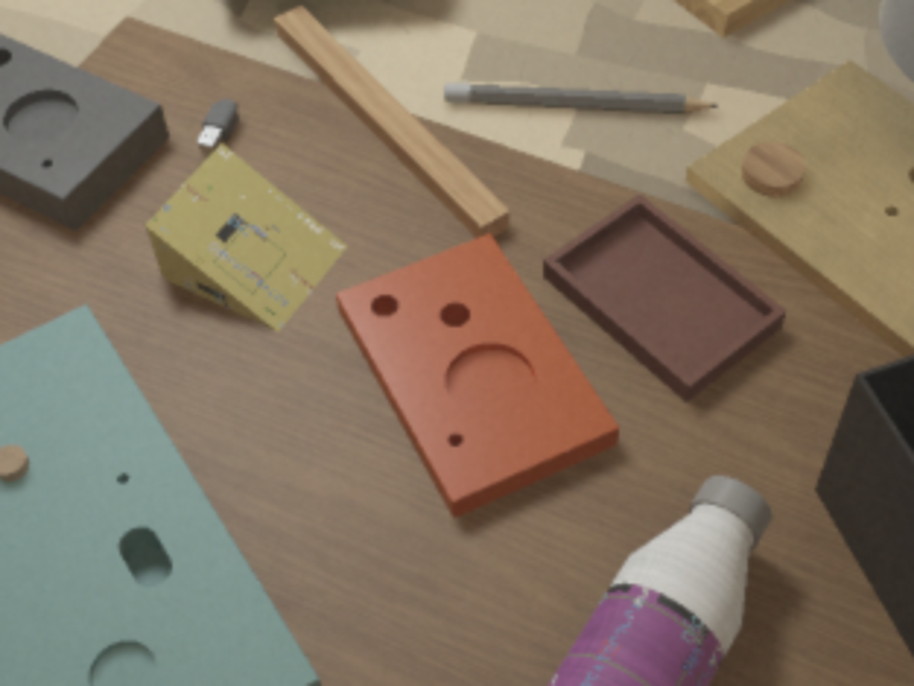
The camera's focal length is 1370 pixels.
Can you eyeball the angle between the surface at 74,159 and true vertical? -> 89 deg
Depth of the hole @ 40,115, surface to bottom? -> 0.7 cm
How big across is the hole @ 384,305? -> 1.3 cm
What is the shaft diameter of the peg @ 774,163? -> 3.0 cm
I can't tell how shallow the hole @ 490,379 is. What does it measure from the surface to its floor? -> 0.5 cm
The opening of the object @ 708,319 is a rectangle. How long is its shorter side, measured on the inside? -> 5.5 cm
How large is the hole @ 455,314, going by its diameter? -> 1.4 cm
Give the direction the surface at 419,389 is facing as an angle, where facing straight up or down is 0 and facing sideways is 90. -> 0 deg
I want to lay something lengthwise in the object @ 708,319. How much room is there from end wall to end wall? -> 8.6 cm
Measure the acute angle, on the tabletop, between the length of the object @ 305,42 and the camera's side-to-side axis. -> 54 deg
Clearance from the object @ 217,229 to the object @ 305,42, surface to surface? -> 5.2 cm
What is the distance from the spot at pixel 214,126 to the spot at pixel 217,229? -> 8.4 cm
